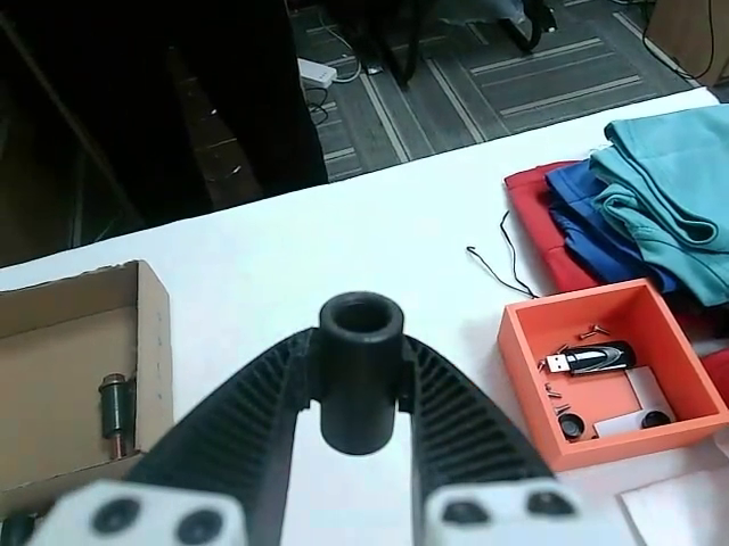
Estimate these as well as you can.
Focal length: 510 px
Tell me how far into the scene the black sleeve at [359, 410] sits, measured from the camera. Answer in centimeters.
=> 13.0 cm.
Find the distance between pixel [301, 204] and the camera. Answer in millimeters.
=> 476 mm.
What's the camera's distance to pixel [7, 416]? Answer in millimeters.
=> 386 mm.
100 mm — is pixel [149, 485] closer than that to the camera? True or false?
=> True.
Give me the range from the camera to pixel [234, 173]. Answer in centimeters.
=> 134.3 cm.
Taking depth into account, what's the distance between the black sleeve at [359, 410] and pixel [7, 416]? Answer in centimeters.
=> 38.2 cm.
